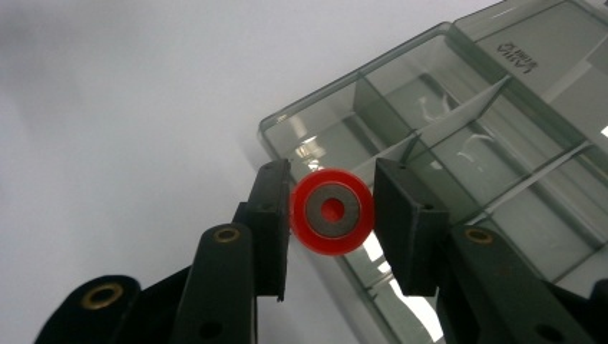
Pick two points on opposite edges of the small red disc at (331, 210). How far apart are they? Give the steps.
Real size ≈ 2.4 cm
Edges: (331, 169), (331, 254)
Size in the image = 254 − 169 = 85 px
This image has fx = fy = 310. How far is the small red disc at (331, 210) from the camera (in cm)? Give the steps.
Distance from the camera = focal length × real size / size in the image = 310 × 2.4 / 85 = 8.8 cm
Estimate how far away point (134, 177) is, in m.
0.20
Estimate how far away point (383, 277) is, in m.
0.17
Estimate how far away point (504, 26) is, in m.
0.22
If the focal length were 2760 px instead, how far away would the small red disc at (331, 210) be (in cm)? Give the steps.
Distance from the camera = focal length × real size / size in the image = 2760 × 2.4 / 85 = 77.9 cm
